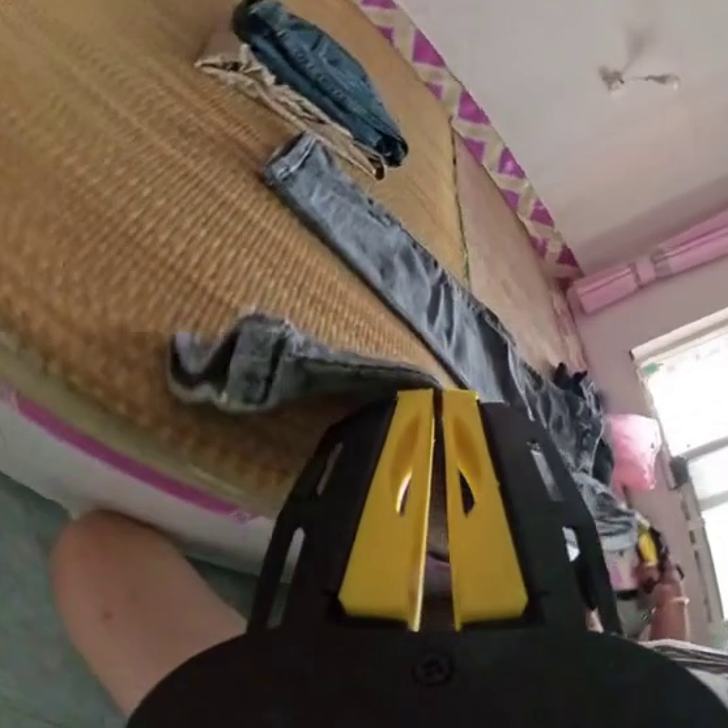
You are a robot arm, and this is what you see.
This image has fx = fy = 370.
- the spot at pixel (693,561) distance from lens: 1.01 metres
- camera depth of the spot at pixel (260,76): 0.40 metres
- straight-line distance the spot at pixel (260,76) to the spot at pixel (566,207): 2.06 metres
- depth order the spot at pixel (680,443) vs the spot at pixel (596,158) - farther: The spot at pixel (596,158)
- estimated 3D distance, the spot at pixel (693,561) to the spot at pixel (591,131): 2.22 metres
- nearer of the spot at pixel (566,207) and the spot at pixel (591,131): The spot at pixel (591,131)
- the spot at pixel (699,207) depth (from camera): 1.55 metres
